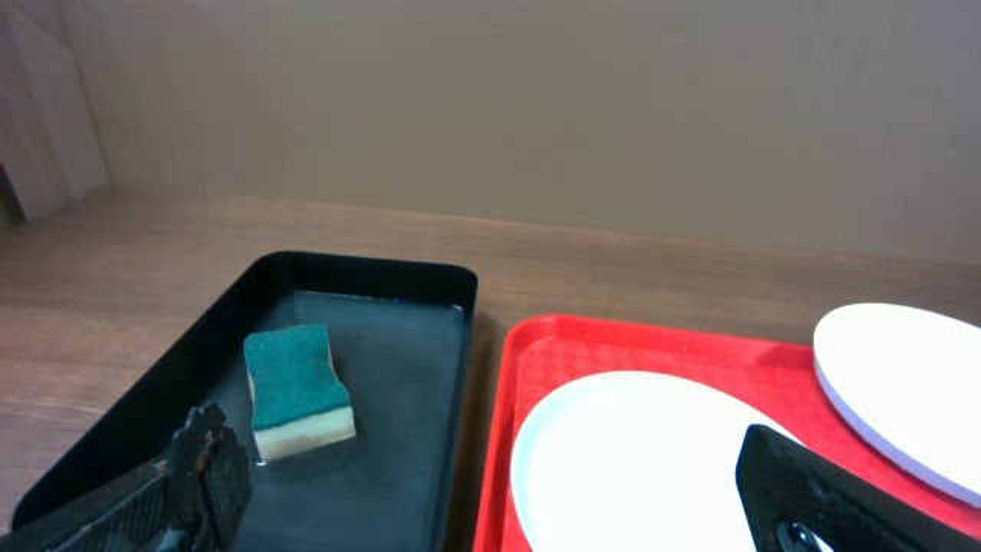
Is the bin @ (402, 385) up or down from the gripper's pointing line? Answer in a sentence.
To aim directly at the bin @ (402, 385), the end effector must shift, in its own frame, down.
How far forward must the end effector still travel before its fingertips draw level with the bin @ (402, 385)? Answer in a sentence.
Measured along the approach axis, the fingertips are short of the bin @ (402, 385) by 20.8 cm.
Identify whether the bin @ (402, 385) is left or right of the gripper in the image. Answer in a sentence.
Relative to my fingers, the bin @ (402, 385) is on my left.
